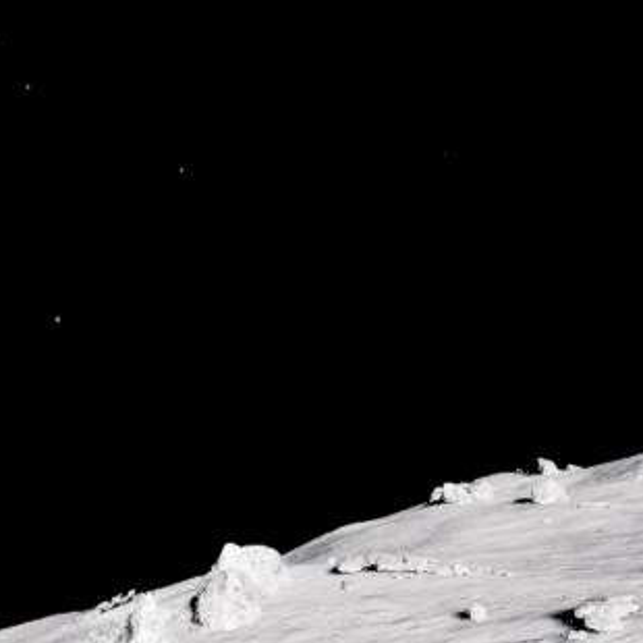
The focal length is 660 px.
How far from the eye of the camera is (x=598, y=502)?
57.1 m

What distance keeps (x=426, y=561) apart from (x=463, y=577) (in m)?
2.70

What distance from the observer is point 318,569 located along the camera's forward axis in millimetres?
30184

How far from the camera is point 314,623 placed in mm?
22202

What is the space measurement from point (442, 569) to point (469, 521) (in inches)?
1240

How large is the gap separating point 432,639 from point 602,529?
2882 cm

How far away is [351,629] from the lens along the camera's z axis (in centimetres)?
2133

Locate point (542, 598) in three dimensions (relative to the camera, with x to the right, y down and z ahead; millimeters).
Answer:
(7631, 9878, 22667)

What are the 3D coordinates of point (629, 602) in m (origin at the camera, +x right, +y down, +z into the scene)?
(9.31, 8.80, 20.12)

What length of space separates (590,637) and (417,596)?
7543 millimetres

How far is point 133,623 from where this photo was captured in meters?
19.7

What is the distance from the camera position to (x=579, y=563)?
30.3 metres

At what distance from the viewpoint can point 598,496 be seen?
6435 cm

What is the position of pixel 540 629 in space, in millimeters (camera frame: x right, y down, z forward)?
(6461, 9334, 19152)

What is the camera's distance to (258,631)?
22.0 meters

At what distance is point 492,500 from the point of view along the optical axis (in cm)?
7557
